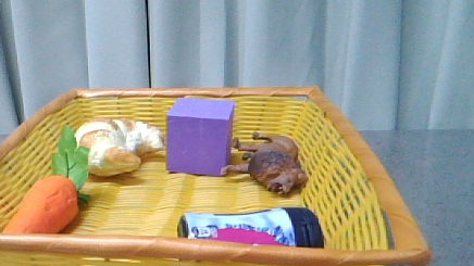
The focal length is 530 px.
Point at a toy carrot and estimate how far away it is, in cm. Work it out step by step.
Position in the image: (48, 209)
Endpoints: (37, 180), (78, 204)
Apparent size = √((78 - 37)² + (204 - 180)²) = 48 px
True size ≈ 3.8 cm
Depth = focal length × true size / apparent size = 530 × 3.8 / 48 = 42.0 cm
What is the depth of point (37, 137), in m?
0.51
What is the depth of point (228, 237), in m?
0.29
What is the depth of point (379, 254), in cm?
24.6
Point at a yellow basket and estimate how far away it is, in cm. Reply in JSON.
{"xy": [120, 263], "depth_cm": 26.1}
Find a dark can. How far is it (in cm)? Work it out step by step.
Position in the image: (287, 226)
Endpoints: (180, 219), (321, 228)
Apparent size = √((321 - 180)² + (228 - 219)²) = 141 px
True size ≈ 8.0 cm
Depth = focal length × true size / apparent size = 530 × 8.0 / 141 = 30.1 cm
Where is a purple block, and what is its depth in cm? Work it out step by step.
Position in the image: (200, 123)
Endpoints: (197, 174), (201, 98)
Apparent size = √((201 - 197)² + (174 - 98)²) = 76 px
True size ≈ 7.8 cm
Depth = focal length × true size / apparent size = 530 × 7.8 / 76 = 54.4 cm
